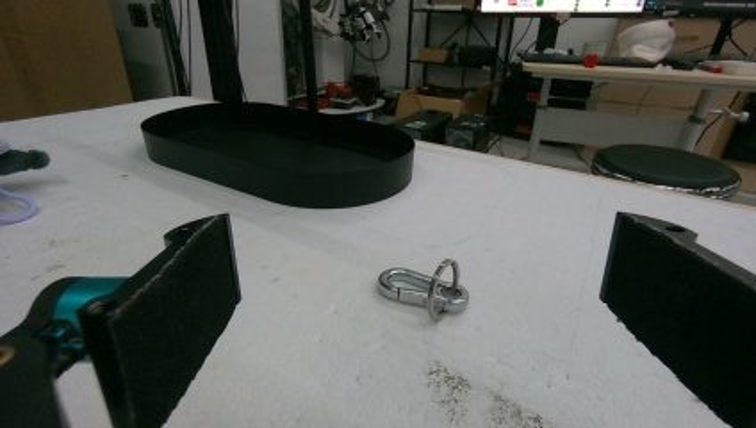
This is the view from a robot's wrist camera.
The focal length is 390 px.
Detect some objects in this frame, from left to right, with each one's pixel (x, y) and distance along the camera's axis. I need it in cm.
1. cardboard box: [56, 57], 140.2 cm
2. black oval tray: [286, 156], 39.7 cm
3. wooden desk: [311, 339], 17.4 cm
4. silver metal carabiner: [400, 284], 21.2 cm
5. cardboard box: [427, 54], 303.6 cm
6. cardboard box: [455, 100], 248.5 cm
7. wooden desk: [596, 129], 166.3 cm
8. black round stool: [658, 166], 93.5 cm

